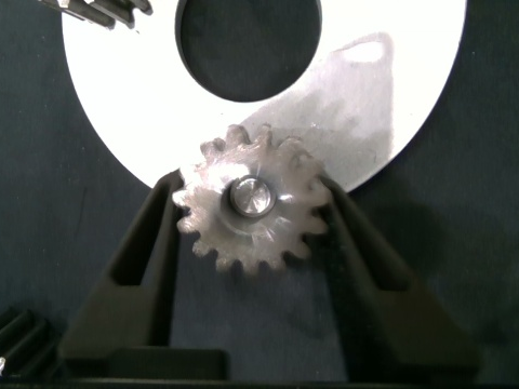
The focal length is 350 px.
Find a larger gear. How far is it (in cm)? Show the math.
Position in the image: (250, 205)
Opposite edges: (173, 197), (326, 202)
Size in pixels = √((326 - 173)² + (202 - 197)²) = 153 px
Real size ≈ 4.4 cm
Depth = focal length × real size / size in pixels = 350 × 4.4 / 153 = 10.1 cm
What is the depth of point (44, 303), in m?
0.170
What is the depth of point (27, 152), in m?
0.153
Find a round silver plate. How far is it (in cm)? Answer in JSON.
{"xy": [120, 118], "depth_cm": 13.7}
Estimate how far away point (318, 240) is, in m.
0.141
